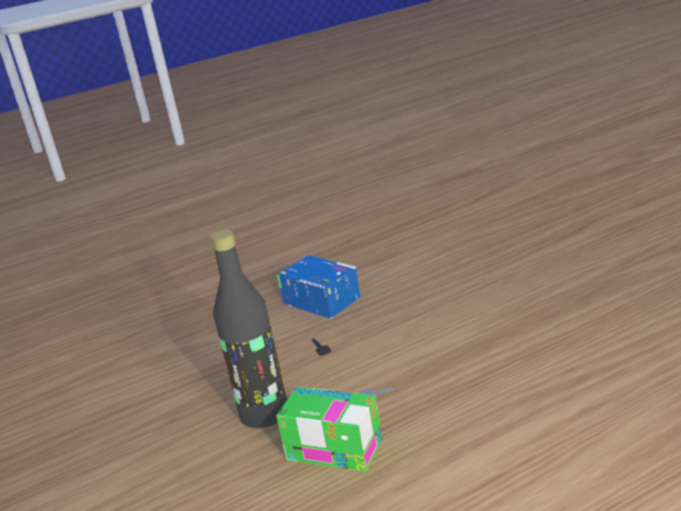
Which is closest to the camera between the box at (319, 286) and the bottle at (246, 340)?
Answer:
the bottle
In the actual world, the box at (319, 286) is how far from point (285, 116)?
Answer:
133.9 cm
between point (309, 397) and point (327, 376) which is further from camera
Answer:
point (327, 376)
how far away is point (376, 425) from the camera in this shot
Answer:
110.8 cm
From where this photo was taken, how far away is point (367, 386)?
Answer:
125.0 cm
